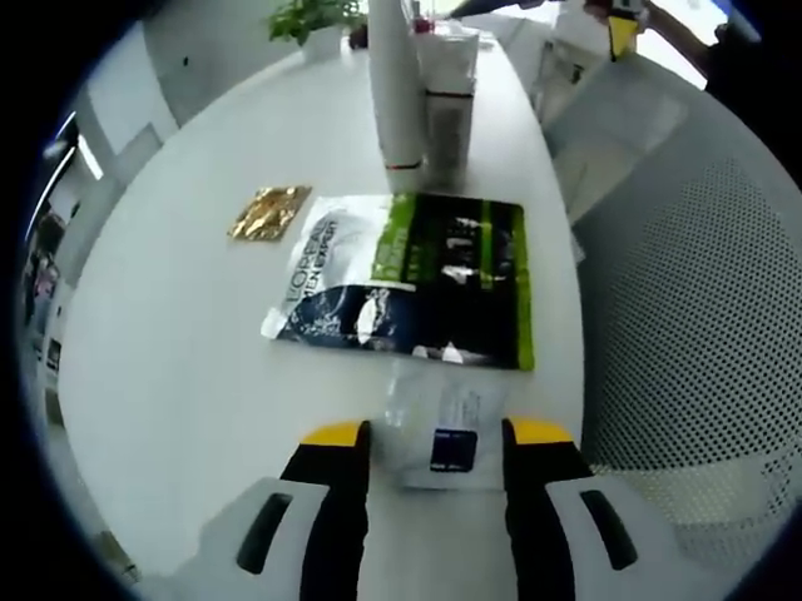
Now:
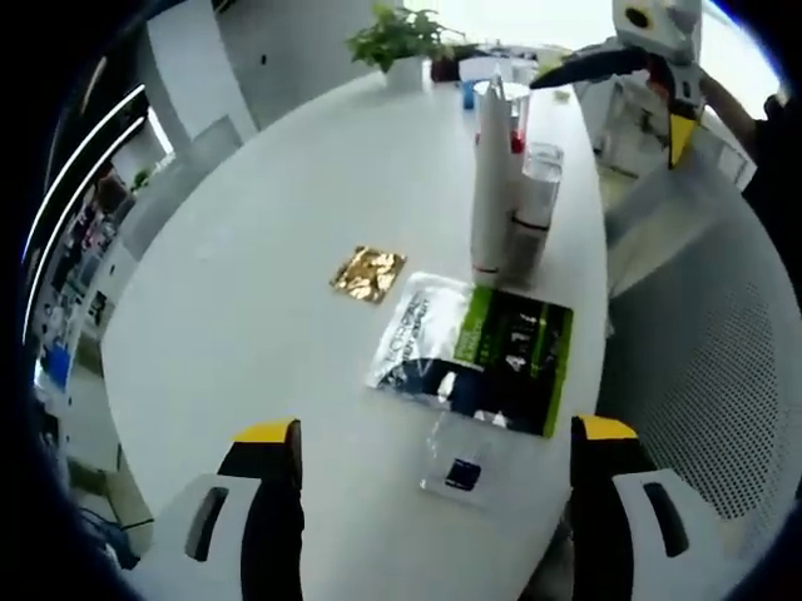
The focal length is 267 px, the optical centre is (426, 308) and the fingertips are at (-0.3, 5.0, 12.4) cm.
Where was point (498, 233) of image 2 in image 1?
[410, 117]
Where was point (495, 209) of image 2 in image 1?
[402, 90]
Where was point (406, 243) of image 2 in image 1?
[312, 175]
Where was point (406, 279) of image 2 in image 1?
[310, 206]
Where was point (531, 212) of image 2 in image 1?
[446, 79]
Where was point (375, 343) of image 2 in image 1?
[275, 284]
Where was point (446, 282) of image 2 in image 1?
[357, 198]
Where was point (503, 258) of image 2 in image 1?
[421, 146]
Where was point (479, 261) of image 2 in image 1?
[392, 157]
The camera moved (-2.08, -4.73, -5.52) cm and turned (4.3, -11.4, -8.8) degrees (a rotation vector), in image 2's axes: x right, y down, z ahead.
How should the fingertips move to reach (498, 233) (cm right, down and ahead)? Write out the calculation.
Same point in image 1: (410, 117)
Lens distortion: too large to triangulate
Depth ≈ 17.9 cm
Right of the camera ≈ 5.1 cm
Down from the camera ≈ -5.3 cm
From the fingertips = (right, down, depth) - fingertips = (5.1, -5.3, 17.9) - (-0.3, 5.0, 12.4) = (5.4, -10.3, 5.5) cm
Between the fingers? no
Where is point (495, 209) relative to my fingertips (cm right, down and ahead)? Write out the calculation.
Same point in image 1: (402, 90)
Lens distortion: too large to triangulate
Depth ≈ 16.0 cm
Right of the camera ≈ 4.4 cm
Down from the camera ≈ -6.4 cm
From the fingertips = (right, down, depth) - fingertips = (4.4, -6.4, 16.0) - (-0.3, 5.0, 12.4) = (4.7, -11.4, 3.6) cm
Between the fingers? no
